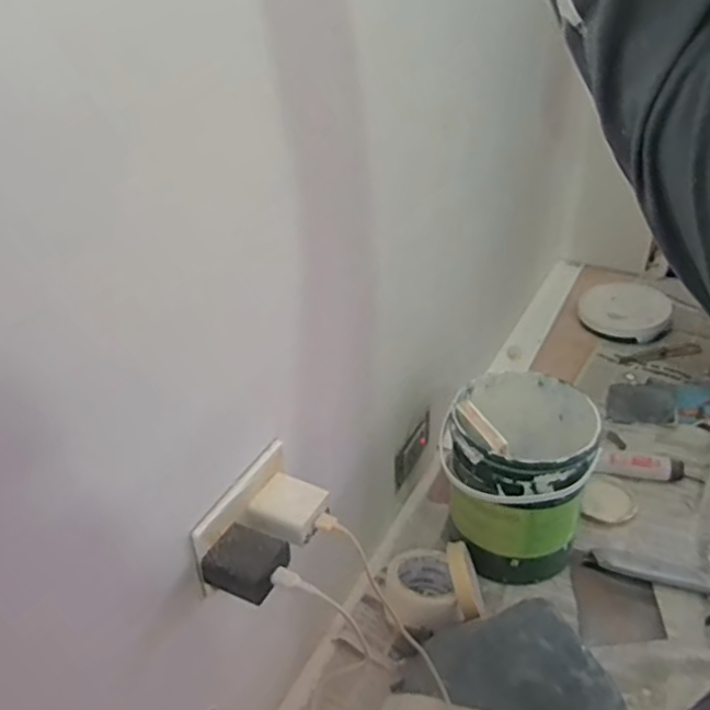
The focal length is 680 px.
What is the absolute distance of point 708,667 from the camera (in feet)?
2.51

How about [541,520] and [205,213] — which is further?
[541,520]

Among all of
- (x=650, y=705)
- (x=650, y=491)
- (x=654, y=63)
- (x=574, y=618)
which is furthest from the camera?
(x=650, y=491)

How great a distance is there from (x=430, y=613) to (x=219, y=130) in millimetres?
577

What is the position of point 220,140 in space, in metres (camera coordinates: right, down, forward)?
(-0.090, -0.144, 0.461)

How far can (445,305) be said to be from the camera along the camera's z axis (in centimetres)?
95.4

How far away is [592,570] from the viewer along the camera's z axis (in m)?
0.89

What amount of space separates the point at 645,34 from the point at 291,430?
0.44 meters

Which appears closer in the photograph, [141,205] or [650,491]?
[141,205]

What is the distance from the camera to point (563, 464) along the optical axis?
75.7 cm

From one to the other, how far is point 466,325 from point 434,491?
9.92 inches

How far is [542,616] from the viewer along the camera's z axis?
2.410 feet

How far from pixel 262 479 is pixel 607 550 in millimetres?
563

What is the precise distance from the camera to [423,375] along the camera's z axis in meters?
0.96

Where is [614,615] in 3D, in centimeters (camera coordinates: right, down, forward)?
(32.5, 32.6, 84.7)

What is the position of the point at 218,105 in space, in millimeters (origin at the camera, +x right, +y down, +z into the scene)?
(-89, -163, 447)

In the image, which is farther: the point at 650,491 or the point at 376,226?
the point at 650,491

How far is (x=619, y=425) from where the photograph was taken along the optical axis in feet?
3.79

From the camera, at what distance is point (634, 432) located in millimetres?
1131

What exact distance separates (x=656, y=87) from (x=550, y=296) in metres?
1.14

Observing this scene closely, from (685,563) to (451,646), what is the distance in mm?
395

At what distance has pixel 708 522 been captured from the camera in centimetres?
95.6

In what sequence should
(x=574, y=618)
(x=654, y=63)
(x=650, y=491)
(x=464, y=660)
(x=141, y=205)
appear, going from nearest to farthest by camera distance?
(x=654, y=63), (x=141, y=205), (x=464, y=660), (x=574, y=618), (x=650, y=491)
